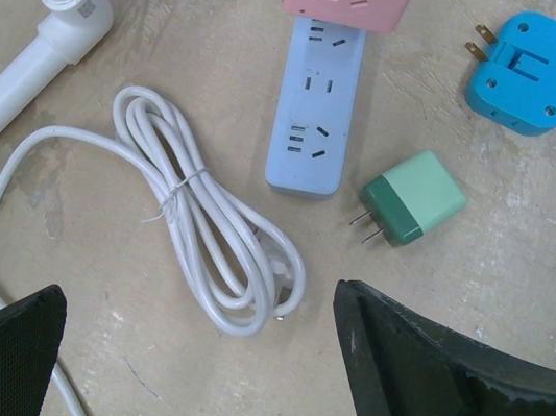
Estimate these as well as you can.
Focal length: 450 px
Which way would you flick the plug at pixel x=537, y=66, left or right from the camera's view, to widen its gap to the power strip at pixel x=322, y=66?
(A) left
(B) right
(B) right
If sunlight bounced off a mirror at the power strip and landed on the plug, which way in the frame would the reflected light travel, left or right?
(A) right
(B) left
(A) right
